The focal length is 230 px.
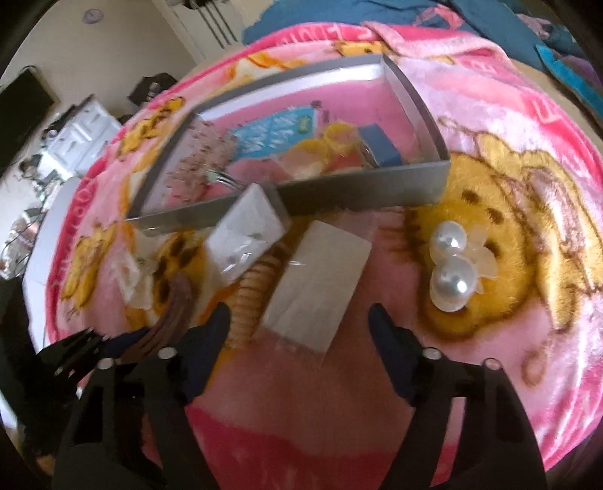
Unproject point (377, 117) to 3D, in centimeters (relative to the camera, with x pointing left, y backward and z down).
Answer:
(-7.7, -19.5, -13.1)

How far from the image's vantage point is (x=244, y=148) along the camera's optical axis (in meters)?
0.234

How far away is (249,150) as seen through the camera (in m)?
0.229

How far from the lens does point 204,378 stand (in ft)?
0.247

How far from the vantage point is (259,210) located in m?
0.132

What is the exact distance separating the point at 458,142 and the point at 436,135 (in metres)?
0.056

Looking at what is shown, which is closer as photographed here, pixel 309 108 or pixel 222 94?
pixel 309 108

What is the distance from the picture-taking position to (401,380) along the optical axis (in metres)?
0.067

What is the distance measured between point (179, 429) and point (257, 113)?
32.7 cm

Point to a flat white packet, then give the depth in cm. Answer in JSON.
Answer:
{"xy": [317, 290], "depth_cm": 12.0}

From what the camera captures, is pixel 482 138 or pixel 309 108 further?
pixel 309 108

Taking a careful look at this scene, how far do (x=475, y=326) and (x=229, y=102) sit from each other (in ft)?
1.281

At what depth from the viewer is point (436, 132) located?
0.401ft

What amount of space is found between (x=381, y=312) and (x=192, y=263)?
15.5 cm

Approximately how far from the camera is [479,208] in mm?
122

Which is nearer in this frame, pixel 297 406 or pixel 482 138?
pixel 297 406

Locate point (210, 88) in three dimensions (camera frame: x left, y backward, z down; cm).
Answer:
(21.3, -42.7, -38.3)

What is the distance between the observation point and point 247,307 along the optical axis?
0.136 meters
